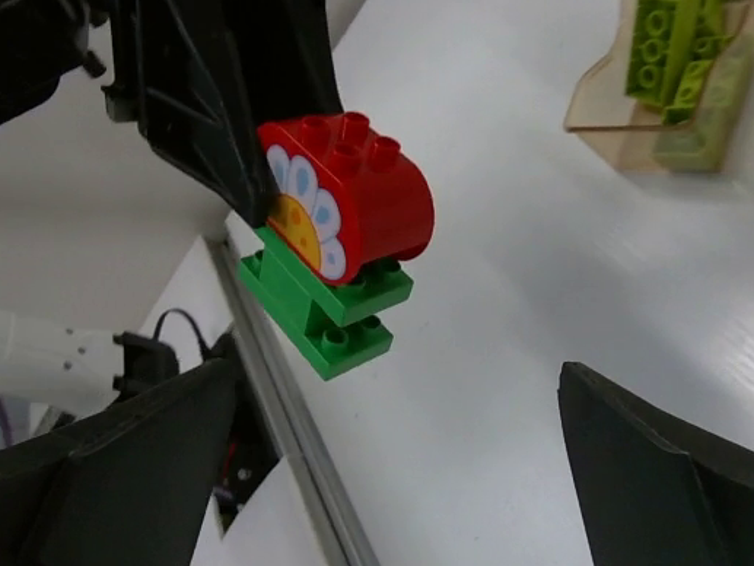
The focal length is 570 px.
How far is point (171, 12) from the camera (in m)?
0.204
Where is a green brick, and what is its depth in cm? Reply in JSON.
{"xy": [668, 12], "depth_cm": 33.9}
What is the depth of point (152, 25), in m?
0.206
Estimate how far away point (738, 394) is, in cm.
30.5
